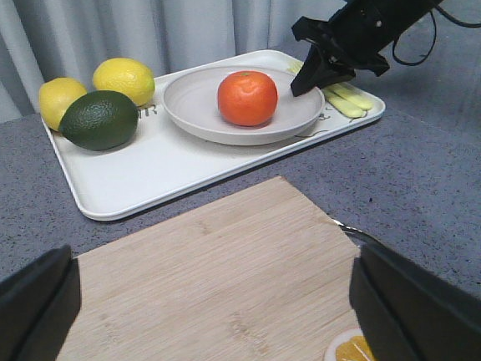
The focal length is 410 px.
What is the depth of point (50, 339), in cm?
8.7
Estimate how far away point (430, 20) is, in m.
0.772
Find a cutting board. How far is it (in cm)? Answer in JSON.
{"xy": [220, 300], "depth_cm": 28.8}
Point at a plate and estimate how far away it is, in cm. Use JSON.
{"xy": [190, 95], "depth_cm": 56.8}
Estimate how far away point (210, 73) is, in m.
0.580
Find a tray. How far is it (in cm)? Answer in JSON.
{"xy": [166, 162], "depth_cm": 45.1}
